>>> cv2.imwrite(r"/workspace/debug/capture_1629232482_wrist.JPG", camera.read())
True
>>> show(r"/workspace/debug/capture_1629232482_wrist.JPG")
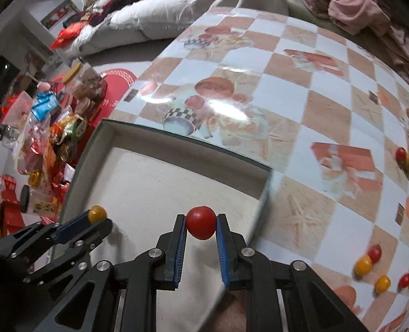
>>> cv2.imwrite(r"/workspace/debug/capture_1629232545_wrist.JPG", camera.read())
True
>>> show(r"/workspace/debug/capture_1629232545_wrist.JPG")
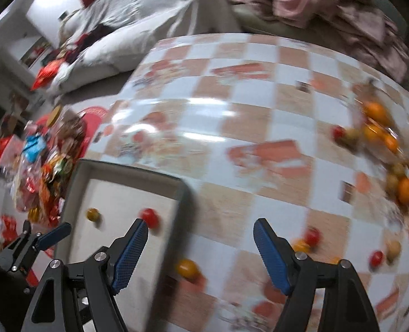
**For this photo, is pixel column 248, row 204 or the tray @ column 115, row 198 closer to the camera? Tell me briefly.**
Going with pixel column 248, row 204.

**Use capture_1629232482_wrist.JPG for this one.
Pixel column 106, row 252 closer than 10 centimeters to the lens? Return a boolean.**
False

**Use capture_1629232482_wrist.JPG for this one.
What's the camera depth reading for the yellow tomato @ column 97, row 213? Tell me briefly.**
Depth: 14.5 centimeters.

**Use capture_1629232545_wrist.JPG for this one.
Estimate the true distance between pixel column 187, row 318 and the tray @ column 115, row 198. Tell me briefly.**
Looks like 19.5 centimeters.

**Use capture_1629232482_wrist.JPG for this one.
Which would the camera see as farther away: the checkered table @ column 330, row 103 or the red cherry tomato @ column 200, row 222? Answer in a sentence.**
That's the checkered table.

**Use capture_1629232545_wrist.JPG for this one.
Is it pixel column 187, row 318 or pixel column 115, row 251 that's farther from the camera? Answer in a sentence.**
Pixel column 187, row 318 sits farther back.

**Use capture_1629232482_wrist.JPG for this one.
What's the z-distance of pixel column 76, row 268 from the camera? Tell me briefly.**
7.9 centimeters from the camera.

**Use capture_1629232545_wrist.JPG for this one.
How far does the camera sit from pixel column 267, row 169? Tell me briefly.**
19.5 centimeters.

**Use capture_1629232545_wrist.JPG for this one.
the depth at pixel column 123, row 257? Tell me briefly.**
Depth: 7.2 centimeters.

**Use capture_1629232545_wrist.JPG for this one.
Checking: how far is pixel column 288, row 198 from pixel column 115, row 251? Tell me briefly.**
Roughly 17.5 centimeters in a straight line.

